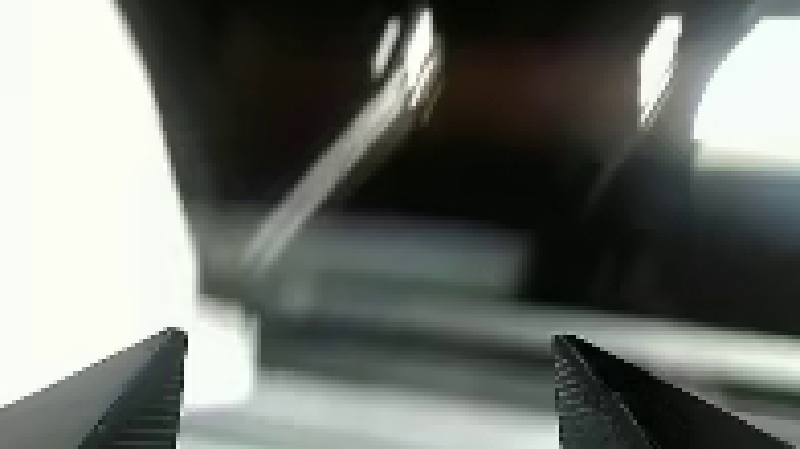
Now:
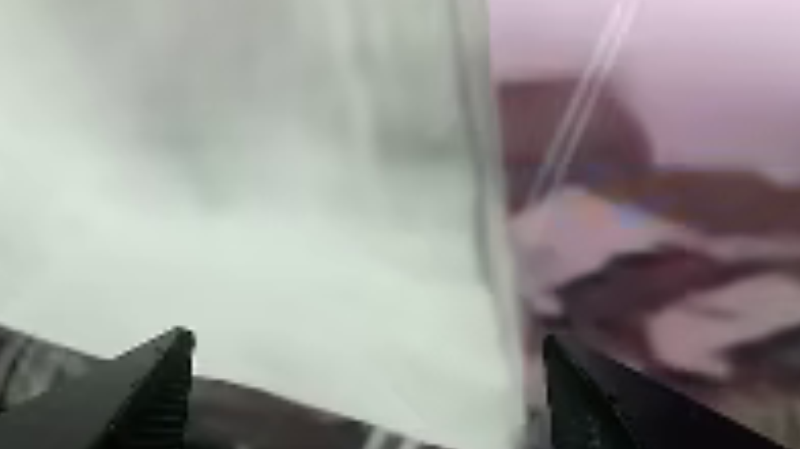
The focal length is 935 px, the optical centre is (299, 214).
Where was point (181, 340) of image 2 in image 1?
on the gripper
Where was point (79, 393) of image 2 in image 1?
on the gripper
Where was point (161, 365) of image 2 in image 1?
on the gripper
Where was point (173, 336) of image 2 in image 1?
on the gripper
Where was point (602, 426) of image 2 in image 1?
on the gripper
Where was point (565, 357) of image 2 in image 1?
on the gripper
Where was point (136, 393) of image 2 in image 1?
on the gripper
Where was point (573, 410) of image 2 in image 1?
on the gripper
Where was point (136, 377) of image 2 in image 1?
on the gripper
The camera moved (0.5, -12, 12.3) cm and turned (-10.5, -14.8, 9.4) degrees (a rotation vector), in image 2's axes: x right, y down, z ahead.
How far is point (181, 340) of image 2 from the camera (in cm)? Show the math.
Match in image 1: it moves with the camera, so can't triangulate
Depth by eye: about 16.0 cm
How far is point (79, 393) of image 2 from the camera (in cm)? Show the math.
Match in image 1: it moves with the camera, so can't triangulate
Depth by eye: about 13.1 cm
